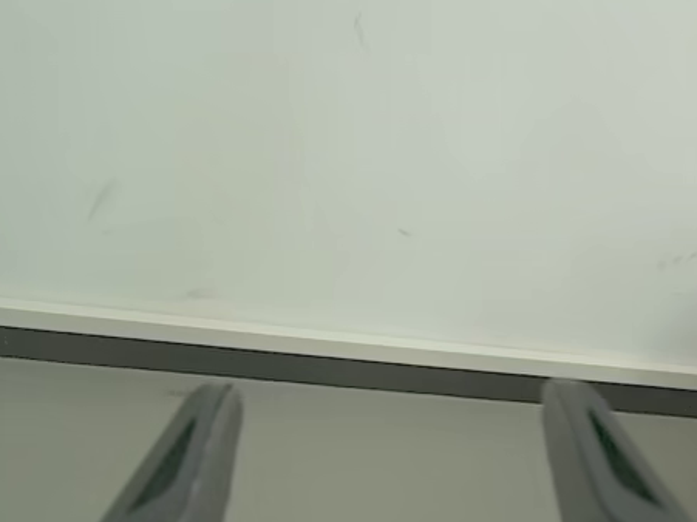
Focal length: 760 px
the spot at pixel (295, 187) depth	28 in
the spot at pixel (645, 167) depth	28 in
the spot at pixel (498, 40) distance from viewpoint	25 in
